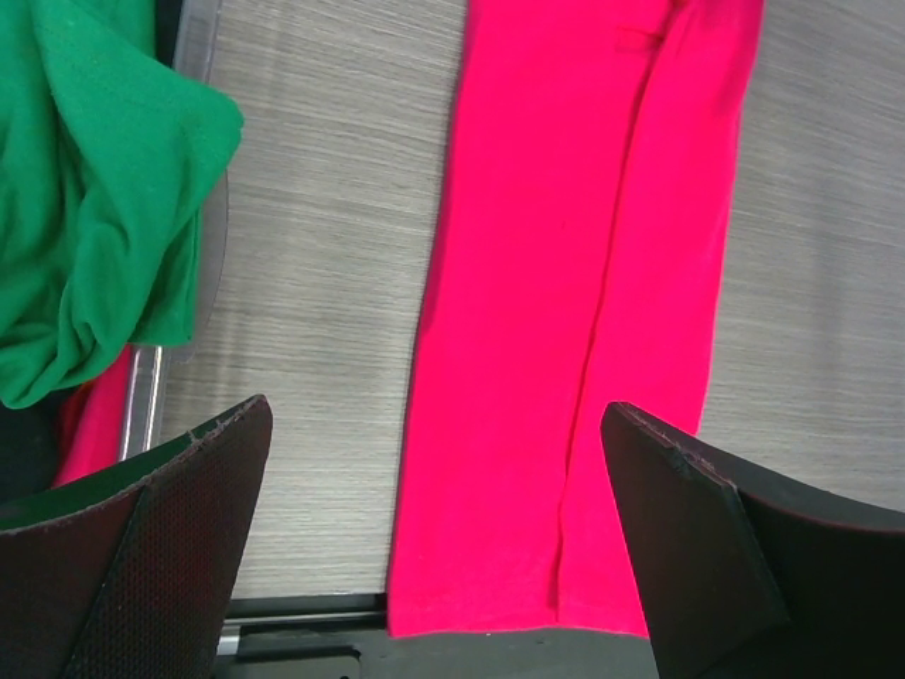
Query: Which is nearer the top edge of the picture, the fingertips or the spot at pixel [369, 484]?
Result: The fingertips.
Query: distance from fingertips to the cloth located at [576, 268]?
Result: Approximately 9.7 inches.
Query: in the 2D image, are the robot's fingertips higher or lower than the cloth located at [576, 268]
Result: Lower.
